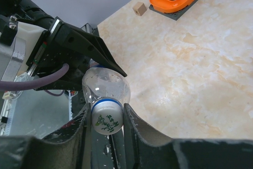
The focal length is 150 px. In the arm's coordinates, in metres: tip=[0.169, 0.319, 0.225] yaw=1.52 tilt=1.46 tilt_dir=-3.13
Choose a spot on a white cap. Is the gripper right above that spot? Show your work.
White cap: at (106, 120)
Going straight down, the gripper lands at: (163, 145)
Gap right in the image: about 0.005 m, ignoring height (the point only appears left of the landing spot because of the viewpoint)
Gap up in the image: about -0.019 m, ignoring height (the point only appears above the landing spot because of the viewpoint)
Image right, in the arm's axes = (cos(yaw), sin(yaw)) = (cos(1.52), sin(1.52)) = (0.051, 0.999)
Image up, in the arm's axes = (-sin(yaw), cos(yaw)) = (-0.999, 0.051)
Move = gap right * image right + gap up * image up = 0.005 * (0.051, 0.999) + (-0.019) * (-0.999, 0.051) = (0.019, 0.004) m
New position = tip + move = (0.169, 0.319) + (0.019, 0.004) = (0.188, 0.323) m
Distance to move = sqrt(0.019^2 + 0.004^2) = 0.019 m
Lined up (within 0.02 m)? 0.019 < 0.02, so yes
